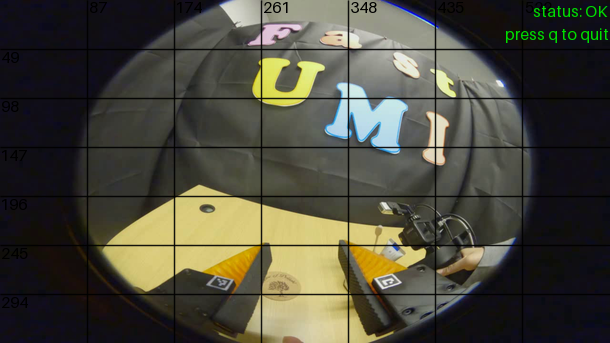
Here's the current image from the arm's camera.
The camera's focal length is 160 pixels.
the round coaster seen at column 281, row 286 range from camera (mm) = 241
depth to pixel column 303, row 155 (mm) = 754
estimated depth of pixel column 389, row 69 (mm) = 643
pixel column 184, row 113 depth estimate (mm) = 684
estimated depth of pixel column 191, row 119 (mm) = 696
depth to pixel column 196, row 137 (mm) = 718
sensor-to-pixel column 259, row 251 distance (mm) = 119
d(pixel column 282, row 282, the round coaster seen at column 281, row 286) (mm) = 12
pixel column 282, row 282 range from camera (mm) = 253
